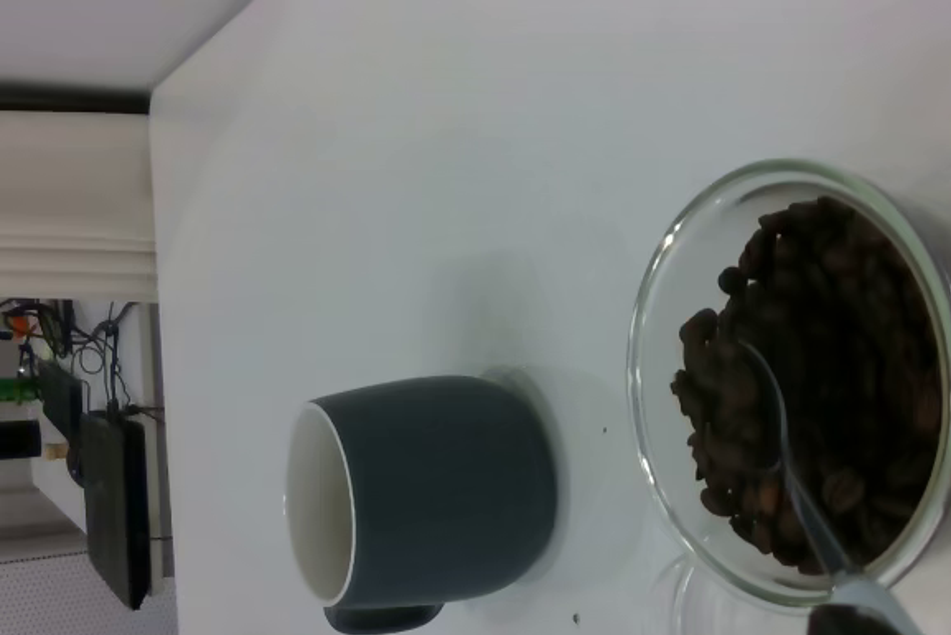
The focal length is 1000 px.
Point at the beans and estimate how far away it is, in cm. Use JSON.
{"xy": [824, 380], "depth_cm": 20.5}
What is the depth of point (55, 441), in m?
2.139
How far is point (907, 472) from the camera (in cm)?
19.4
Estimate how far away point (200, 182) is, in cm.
80.9
